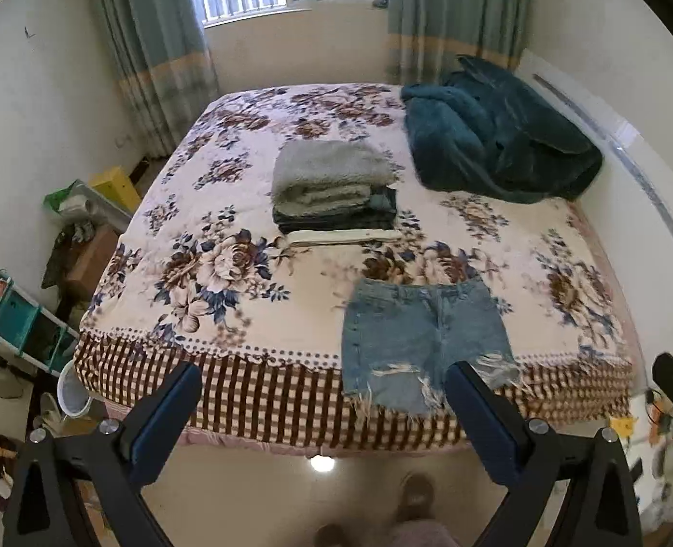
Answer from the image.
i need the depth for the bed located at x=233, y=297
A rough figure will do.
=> Around 80cm.
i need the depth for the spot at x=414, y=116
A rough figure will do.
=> Around 114cm.
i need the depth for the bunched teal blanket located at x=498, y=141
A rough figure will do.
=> Around 94cm.
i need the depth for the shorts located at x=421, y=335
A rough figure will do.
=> Around 72cm.
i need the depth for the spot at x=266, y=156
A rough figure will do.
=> Around 121cm.
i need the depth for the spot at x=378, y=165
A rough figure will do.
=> Around 77cm.
